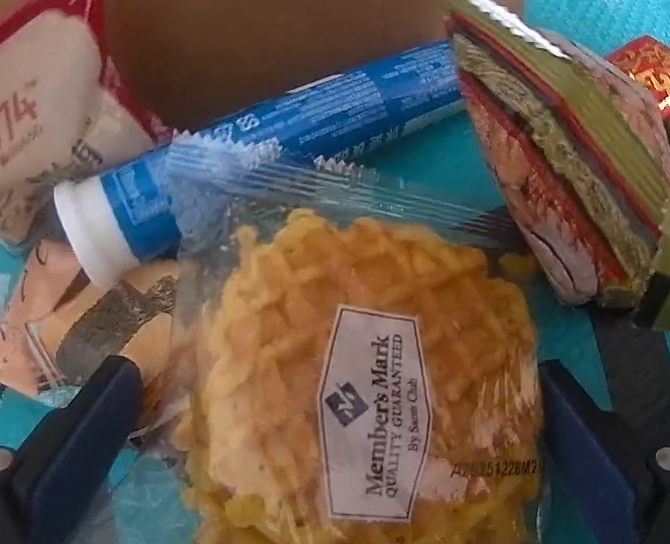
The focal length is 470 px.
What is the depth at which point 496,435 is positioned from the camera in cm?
8.4

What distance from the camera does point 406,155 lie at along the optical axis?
0.16 metres

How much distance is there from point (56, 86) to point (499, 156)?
10.8cm

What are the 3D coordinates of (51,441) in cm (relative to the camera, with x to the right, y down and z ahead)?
(-5.3, 3.3, 7.2)

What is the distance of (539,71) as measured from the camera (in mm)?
80

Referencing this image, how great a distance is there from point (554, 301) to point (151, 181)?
0.12 m

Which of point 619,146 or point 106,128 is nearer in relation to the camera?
point 619,146

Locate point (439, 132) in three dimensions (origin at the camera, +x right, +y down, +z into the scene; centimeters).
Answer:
(3.9, -5.1, 16.3)

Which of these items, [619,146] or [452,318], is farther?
[452,318]

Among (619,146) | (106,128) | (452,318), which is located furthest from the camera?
(106,128)

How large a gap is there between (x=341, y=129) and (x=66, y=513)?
12.1 cm

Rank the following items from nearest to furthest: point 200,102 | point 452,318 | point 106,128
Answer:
point 452,318 → point 106,128 → point 200,102

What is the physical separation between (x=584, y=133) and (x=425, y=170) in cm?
8.3

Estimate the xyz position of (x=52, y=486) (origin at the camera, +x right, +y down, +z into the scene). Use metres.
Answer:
(-0.049, 0.039, 0.065)

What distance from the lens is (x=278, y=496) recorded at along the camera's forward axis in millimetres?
72

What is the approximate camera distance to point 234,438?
75 millimetres

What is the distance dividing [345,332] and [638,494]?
2.42 inches

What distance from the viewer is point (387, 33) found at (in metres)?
0.15

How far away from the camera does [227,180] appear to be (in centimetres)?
11.2

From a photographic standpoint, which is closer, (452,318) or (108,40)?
(452,318)

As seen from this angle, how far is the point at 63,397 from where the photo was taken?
0.357ft

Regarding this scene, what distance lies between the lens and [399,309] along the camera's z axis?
90 millimetres

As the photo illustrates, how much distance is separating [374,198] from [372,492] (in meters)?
0.07
